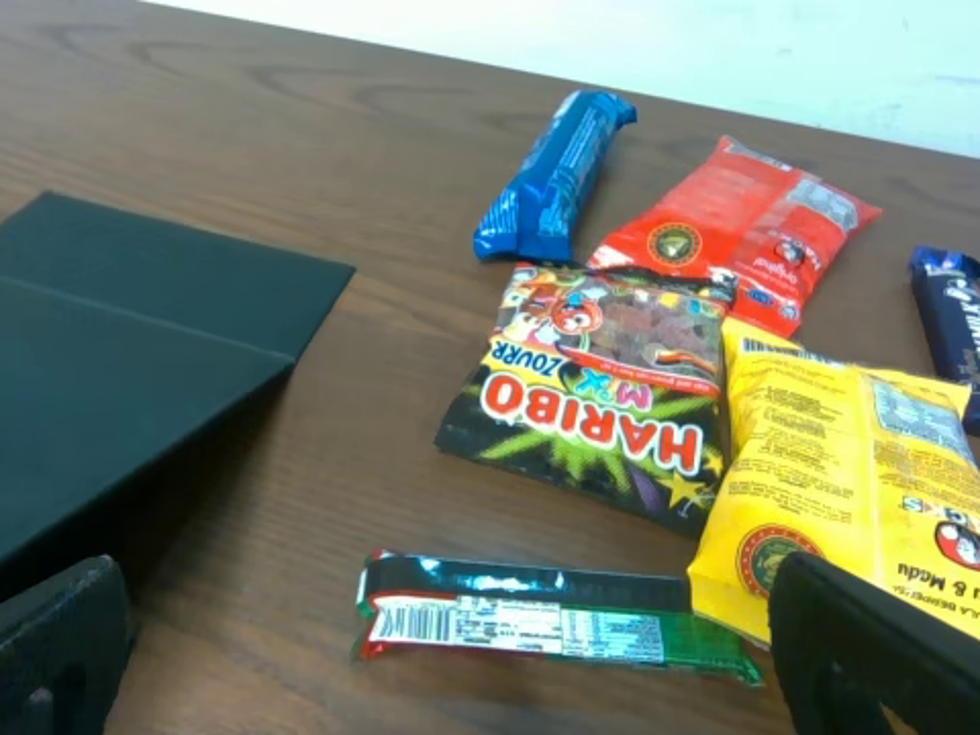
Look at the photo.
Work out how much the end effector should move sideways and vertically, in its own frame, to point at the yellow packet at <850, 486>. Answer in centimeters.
Right by 15.2 centimeters / down by 7.1 centimeters.
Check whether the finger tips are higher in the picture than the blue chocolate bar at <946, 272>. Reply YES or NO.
NO.
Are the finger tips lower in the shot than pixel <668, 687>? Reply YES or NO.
NO.
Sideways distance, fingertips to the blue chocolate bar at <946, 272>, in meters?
Right by 0.288 meters.
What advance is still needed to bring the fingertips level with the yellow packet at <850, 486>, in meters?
0.133 meters.
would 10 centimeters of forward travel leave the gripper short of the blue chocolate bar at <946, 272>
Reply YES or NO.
YES.
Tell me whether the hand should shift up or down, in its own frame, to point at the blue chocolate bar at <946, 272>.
Down.
